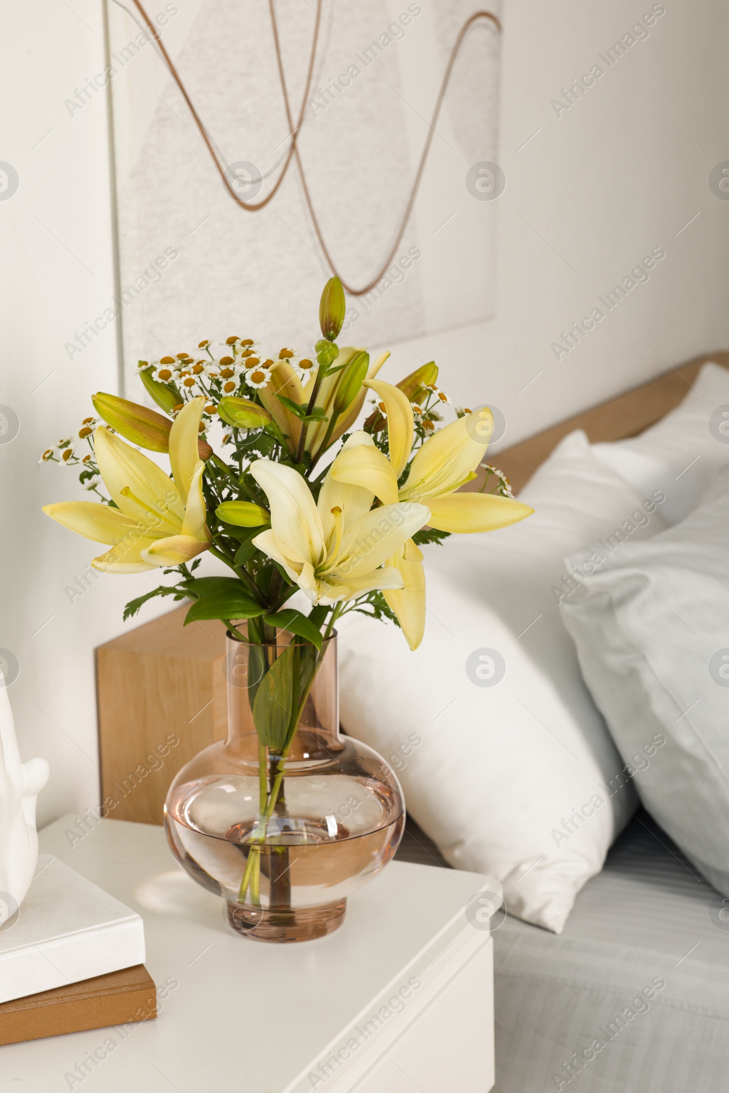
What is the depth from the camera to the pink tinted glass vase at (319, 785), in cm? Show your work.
Edges: (283, 632), (283, 941)
True span across the line of sight ~ 23.5 cm
Span in the image = 941 - 632 = 309 px
Focal length ~ 2430 px
Distance from the camera = focal length * true span / span in the image = 2430 * 23.5 / 309 = 184.8 cm
